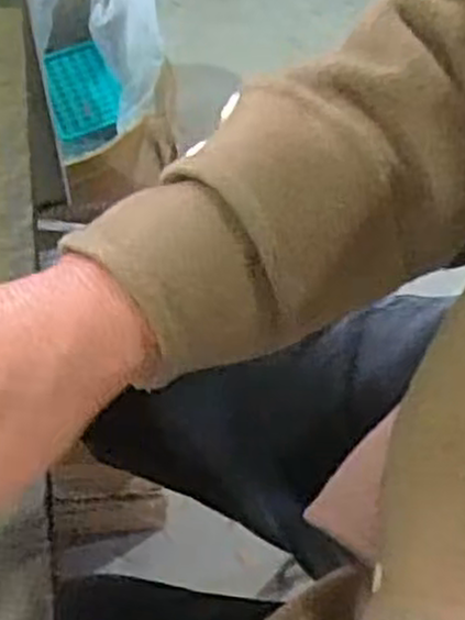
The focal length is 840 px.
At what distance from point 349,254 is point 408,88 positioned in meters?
0.061

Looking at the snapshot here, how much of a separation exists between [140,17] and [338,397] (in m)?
0.626

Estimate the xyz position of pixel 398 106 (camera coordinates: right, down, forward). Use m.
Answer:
(0.056, -0.070, 0.294)

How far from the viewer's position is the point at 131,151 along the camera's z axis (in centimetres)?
93.7

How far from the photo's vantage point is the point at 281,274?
0.276m

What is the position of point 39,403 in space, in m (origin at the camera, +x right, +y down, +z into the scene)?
(-0.054, 0.026, 0.232)

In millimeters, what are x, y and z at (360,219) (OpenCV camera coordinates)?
(42, -30, 283)

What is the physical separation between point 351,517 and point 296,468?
7.5 cm

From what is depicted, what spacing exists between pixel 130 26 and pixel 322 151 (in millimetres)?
745

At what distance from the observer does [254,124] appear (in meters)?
0.282

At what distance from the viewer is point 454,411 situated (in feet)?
0.923

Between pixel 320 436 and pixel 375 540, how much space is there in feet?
0.318

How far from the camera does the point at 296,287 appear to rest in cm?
28.1

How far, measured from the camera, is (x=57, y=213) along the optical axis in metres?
0.860

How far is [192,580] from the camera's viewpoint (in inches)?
40.15

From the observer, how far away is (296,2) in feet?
4.631

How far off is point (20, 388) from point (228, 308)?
73 mm

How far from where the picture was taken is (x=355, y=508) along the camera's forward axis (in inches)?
15.76
